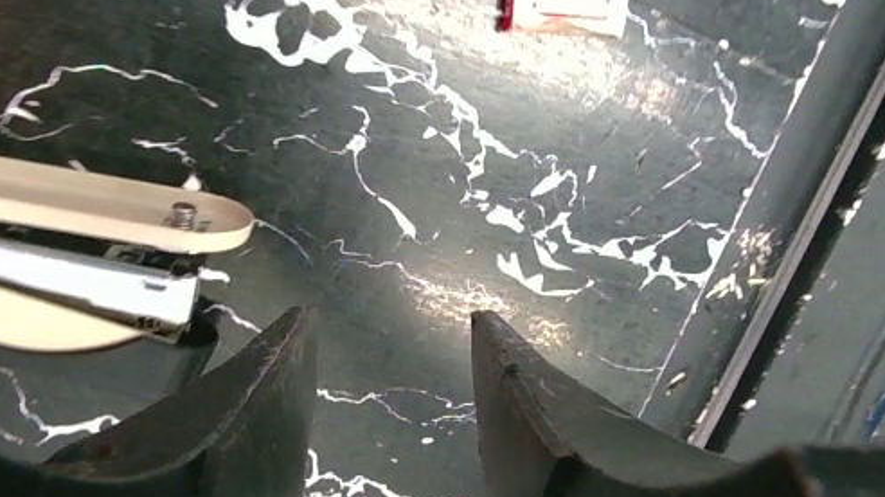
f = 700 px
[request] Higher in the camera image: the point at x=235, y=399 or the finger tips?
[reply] The finger tips are higher in the camera image.
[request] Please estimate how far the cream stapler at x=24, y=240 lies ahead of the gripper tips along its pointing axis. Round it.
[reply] 5 centimetres more.
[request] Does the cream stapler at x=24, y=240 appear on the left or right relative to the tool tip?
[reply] I'd say left.
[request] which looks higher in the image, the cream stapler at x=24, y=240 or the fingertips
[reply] In the image, the cream stapler at x=24, y=240 appears higher than the fingertips.
